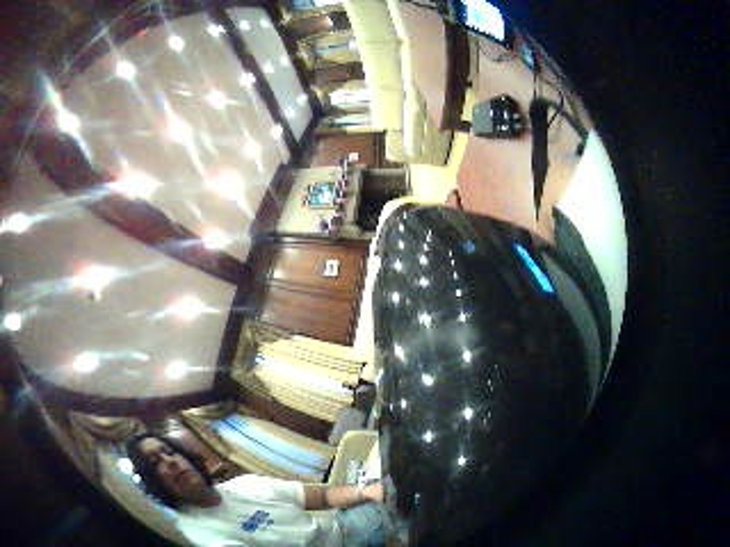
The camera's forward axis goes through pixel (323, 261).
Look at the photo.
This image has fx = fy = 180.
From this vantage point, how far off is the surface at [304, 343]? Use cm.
315.0 cm from the camera.

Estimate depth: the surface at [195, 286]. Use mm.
Around 2884 mm.

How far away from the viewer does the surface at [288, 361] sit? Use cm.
Approximately 309.6 cm.

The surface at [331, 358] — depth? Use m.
Somewhere near 2.910 m.

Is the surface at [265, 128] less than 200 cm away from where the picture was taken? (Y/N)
N.

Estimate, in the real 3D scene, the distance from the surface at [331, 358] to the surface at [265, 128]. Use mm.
It's about 5390 mm.

